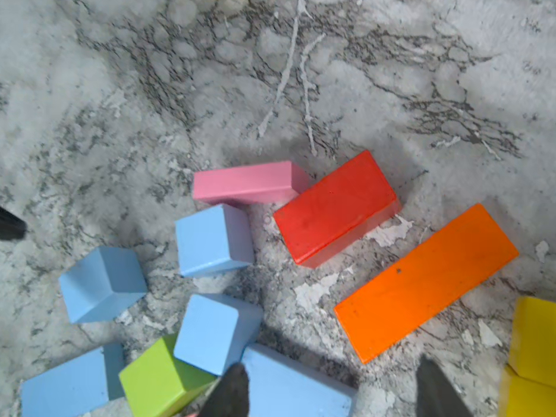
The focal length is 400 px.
To carry the blue brick seen at (213, 234) over to the blue block seen at (79, 385), should the arm head toward the left side of the frame?
Answer: Yes.
With x counting up from the image's left edge, would assigning the blue block seen at (79, 385)'s x to the blue brick seen at (213, 234) by mistake give an x that is too small or too large?
Answer: Too small.
Treating the image as a 2D array with row 0 at the bottom, is the blue block seen at (79, 385) in a lower-numbered row than the blue brick seen at (213, 234)?
Answer: Yes.
